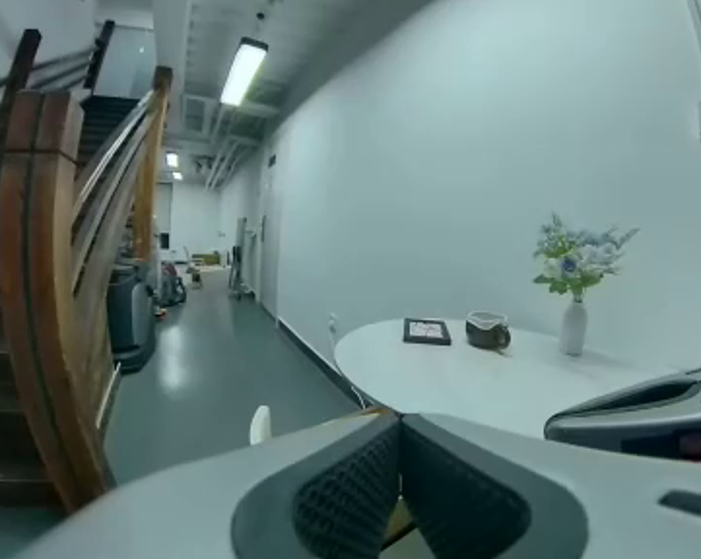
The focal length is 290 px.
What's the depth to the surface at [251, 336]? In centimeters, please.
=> 263.3 cm
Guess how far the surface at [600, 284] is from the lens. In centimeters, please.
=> 58.2 cm
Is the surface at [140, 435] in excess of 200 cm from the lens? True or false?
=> false
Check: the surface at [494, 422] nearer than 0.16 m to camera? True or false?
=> false
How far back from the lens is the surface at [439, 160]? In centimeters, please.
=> 107.1 cm
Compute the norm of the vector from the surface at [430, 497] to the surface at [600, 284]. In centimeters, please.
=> 78.8 cm
